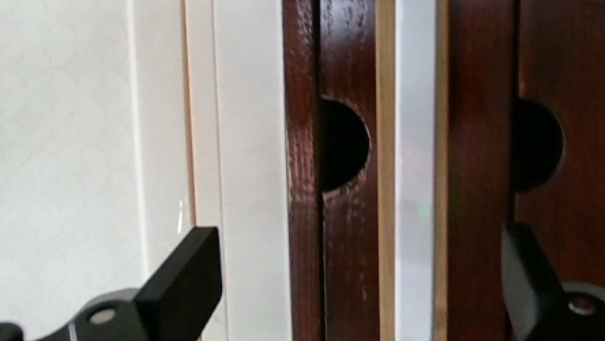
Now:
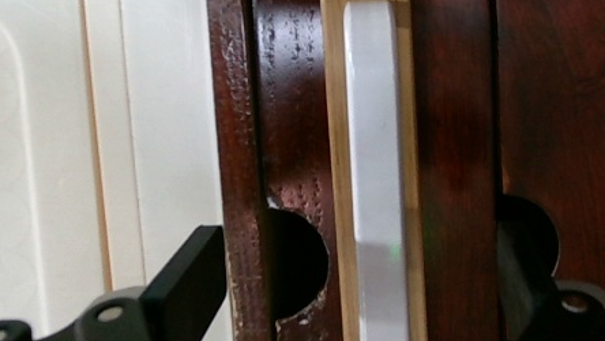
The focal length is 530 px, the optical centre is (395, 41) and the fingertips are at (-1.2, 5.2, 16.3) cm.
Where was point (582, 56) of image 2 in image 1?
out of view
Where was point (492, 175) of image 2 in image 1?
[510, 81]
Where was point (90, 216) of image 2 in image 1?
[178, 93]
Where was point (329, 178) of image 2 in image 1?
[373, 74]
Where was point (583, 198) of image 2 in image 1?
[587, 106]
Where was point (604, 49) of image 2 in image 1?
out of view
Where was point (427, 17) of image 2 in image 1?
out of view
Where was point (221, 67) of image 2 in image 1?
out of view
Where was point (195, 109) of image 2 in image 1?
[266, 8]
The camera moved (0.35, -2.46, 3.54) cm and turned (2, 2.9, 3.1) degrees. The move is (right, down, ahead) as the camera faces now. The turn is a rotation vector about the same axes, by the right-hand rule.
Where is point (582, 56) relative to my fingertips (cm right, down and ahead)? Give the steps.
In image 1: out of view, so can't triangulate
Depth by eye ~ 18.1 cm
Right of the camera = (x - centre x) * depth / focal length = (582 - 395) * 18.1 / 530 = 6.4 cm
Down from the camera = (y - centre y) * depth / focal length = (56 - 41) * 18.1 / 530 = 0.5 cm
Offset = (right, down, depth) - fingertips = (6.4, 0.5, 18.1) - (-1.2, 5.2, 16.3) = (7.6, -4.7, 1.8) cm
Would closing now pinch that exact spot? no
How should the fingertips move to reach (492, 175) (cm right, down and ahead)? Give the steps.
In image 1: (510, 81)
Lens distortion: small
Corrected for the turn = (510, 81) rotated by (-2, -2.9, -3.1) degrees = (485, 94)
Shift in y = 94 - 175 = -81 px
Pixels from centre = 94 - 41 = 53 px
Depth = (focal length * move down - pixels from centre * move ahead) / shift = (530 * (-2.46) - 53 * 3.54) / (-81) = (-1303.8 - 187.62) / (-81) = -1491.42 / (-81) = 18.4 cm
Right of the camera = (x - centre x) * depth / focal length = (492 - 395) * 18.4 / 530 = 3.4 cm
Down from the camera = (y - centre y) * depth / focal length = (175 - 41) * 18.4 / 530 = 4.7 cm
Offset = (right, down, depth) - fingertips = (3.4, 4.7, 18.4) - (-1.2, 5.2, 16.3) = (4.6, -0.5, 2.1) cm
Would closing now pinch that exact spot? no
